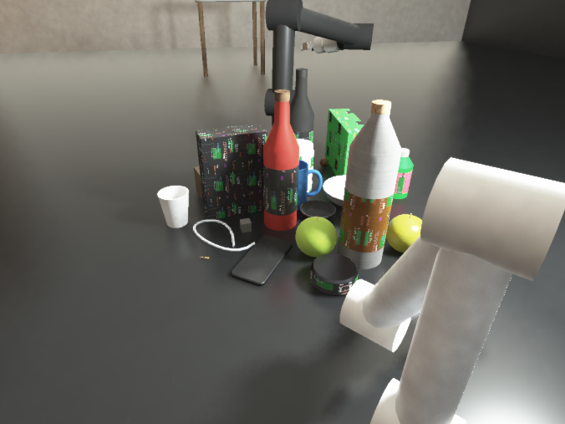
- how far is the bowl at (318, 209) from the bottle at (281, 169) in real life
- 19.6 centimeters
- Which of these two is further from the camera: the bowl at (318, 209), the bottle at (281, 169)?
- The bowl
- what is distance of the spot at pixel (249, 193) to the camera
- 87.6 centimeters
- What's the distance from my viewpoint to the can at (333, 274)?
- 65.9 centimeters
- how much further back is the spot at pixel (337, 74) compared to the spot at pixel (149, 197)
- 149.5 centimeters
